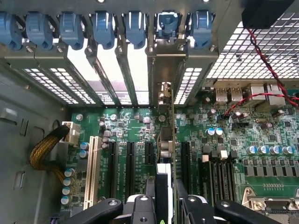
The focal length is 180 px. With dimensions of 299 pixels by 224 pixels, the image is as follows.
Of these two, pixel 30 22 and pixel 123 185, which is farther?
pixel 123 185

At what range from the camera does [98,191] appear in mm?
200

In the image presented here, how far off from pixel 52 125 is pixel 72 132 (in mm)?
23

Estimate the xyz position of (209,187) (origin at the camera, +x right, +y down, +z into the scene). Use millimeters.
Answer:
(64, 77, 192)

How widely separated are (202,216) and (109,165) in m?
0.138

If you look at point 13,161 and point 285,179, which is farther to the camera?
point 285,179

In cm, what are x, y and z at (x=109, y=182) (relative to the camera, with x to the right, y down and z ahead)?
(-4.3, 7.6, 20.2)

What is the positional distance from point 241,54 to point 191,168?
5.00 inches

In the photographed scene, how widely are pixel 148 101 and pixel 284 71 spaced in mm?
140

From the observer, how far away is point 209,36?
0.364 feet

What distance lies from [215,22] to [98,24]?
0.074 meters

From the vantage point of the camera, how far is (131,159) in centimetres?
20.7

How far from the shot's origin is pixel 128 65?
5.30 inches

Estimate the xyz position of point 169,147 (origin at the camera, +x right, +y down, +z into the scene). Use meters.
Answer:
(0.016, 0.027, 0.148)

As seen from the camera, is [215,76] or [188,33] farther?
[215,76]

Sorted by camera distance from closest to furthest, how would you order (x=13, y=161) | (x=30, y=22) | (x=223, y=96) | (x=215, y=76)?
(x=30, y=22) < (x=13, y=161) < (x=215, y=76) < (x=223, y=96)

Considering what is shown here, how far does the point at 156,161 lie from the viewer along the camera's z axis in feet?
0.677

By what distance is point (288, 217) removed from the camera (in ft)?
0.622

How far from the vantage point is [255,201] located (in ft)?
0.629

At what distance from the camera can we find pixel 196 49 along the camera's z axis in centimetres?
12.1

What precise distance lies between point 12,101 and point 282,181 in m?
0.273

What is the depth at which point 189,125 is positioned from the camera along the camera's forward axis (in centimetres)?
22.0

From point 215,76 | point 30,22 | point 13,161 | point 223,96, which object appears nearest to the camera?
point 30,22
